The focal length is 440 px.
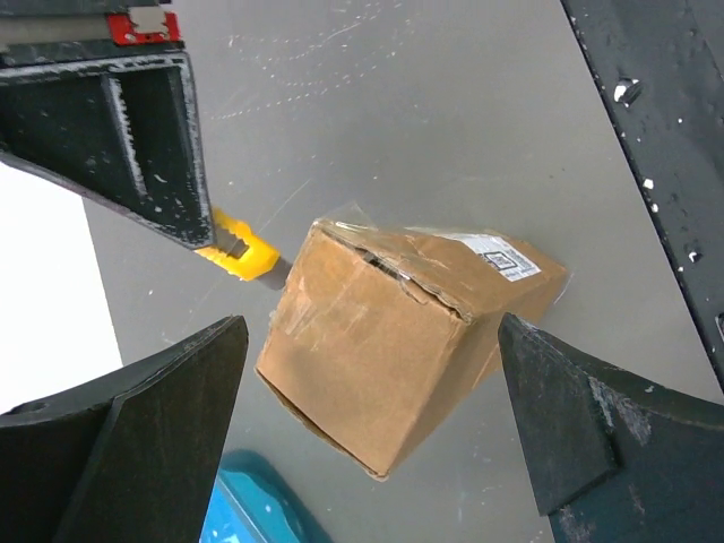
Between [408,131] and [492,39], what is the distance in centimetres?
9.9

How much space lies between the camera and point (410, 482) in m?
0.419

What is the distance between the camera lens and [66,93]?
0.140 m

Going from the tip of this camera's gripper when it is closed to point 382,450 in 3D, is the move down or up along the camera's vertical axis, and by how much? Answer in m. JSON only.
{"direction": "down", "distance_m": 0.044}

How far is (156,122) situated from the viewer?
158 mm

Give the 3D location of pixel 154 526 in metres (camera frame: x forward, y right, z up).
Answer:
(0.090, -0.044, -0.053)

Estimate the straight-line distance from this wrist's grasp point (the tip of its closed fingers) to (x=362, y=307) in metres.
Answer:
0.012

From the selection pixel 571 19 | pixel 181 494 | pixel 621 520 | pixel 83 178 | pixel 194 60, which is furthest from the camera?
pixel 194 60

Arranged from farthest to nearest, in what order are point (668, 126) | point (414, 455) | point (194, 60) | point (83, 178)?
point (194, 60) → point (414, 455) → point (668, 126) → point (83, 178)

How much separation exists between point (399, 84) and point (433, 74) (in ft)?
0.108

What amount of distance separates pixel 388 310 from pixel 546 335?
5.3 cm

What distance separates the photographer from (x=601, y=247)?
1.059 feet

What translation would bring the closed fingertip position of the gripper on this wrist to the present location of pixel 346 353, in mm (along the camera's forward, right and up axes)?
(14, -9, -11)

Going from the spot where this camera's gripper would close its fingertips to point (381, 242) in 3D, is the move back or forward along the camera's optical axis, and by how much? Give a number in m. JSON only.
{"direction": "forward", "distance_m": 0.023}

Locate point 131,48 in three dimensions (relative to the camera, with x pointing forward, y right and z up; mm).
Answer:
(133, -72, 68)

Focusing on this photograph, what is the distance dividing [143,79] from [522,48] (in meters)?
0.297

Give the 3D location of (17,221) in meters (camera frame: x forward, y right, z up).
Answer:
(0.653, -0.524, 0.076)

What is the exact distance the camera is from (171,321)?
59.9 centimetres

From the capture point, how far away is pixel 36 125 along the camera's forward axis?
0.453 ft

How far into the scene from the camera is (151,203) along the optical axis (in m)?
0.169

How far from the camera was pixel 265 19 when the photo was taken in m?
0.478

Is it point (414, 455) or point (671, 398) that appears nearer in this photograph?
point (671, 398)

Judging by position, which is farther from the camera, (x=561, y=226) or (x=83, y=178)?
(x=561, y=226)

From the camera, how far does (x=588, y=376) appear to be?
9.2cm

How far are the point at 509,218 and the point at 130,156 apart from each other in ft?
0.928

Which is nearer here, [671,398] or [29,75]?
[671,398]

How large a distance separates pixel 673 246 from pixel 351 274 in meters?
0.256
